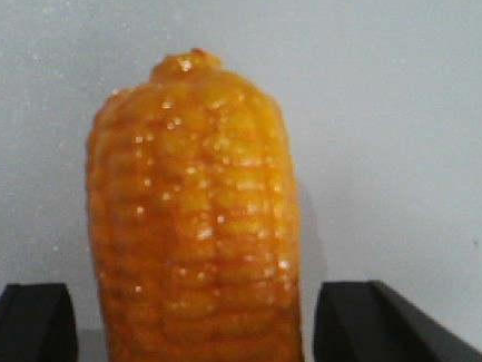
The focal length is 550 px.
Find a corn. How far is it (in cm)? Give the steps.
Location: (193, 207)
Endpoints: (93, 257), (298, 252)
Size in pixels = sqrt((298 - 93)^2 + (257 - 252)^2) = 205 px
Physical size: about 3.9 cm
Distance = focal length * physical size / size in pixels = 550 * 3.9 / 205 = 10.5 cm
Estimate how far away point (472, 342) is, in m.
0.136
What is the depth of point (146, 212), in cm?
9.8
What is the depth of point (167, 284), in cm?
9.7
